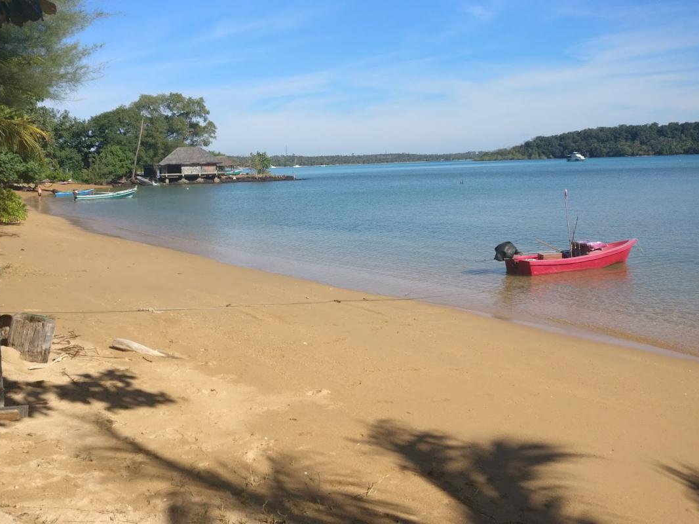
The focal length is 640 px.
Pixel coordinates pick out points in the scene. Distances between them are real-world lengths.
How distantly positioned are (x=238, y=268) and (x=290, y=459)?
1269cm

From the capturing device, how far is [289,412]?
19.1 feet

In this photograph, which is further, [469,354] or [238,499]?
[469,354]

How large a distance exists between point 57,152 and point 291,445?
75.8m

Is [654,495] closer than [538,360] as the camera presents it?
Yes

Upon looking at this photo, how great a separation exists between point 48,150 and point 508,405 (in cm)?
6413

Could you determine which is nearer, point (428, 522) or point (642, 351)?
point (428, 522)

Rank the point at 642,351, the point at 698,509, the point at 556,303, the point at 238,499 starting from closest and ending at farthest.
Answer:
the point at 238,499 → the point at 698,509 → the point at 642,351 → the point at 556,303

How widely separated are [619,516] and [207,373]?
13.3 ft

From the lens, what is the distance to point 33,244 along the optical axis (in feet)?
56.4

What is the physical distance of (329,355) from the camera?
795 centimetres

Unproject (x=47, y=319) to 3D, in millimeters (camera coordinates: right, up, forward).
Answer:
(-2922, -562, 6077)

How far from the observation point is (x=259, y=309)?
1062cm

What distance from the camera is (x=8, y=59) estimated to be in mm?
8302

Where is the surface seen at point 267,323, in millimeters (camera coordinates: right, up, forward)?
(-1233, -921, 9580)

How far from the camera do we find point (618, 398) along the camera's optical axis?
723 centimetres

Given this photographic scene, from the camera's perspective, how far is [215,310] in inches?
400

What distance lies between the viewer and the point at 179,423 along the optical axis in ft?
17.2

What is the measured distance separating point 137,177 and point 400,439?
78.8m

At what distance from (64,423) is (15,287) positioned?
21.4 ft

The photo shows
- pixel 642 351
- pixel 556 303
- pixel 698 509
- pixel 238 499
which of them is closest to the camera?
pixel 238 499

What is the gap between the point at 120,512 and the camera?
11.9 feet

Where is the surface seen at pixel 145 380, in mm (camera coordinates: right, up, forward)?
(-1975, -1146, 6126)
